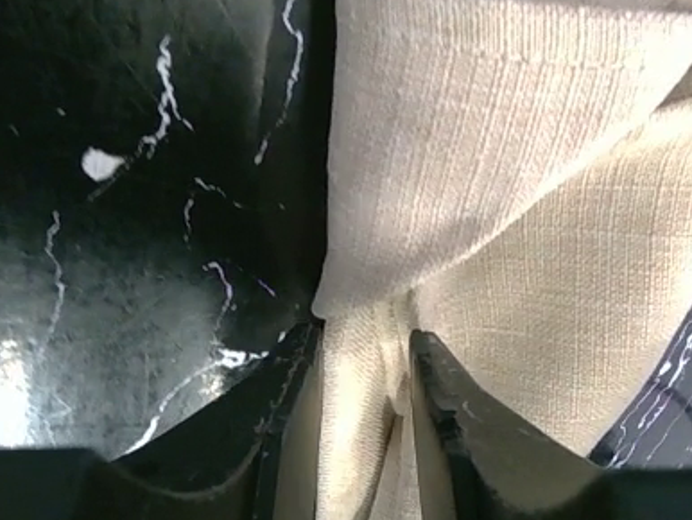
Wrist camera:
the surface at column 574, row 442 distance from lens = 0.160 m
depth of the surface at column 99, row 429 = 0.149 m
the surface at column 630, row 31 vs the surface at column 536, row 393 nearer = the surface at column 630, row 31
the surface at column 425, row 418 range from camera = 0.114 m
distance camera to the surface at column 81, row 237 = 0.122 m
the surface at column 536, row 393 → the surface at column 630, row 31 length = 0.084 m
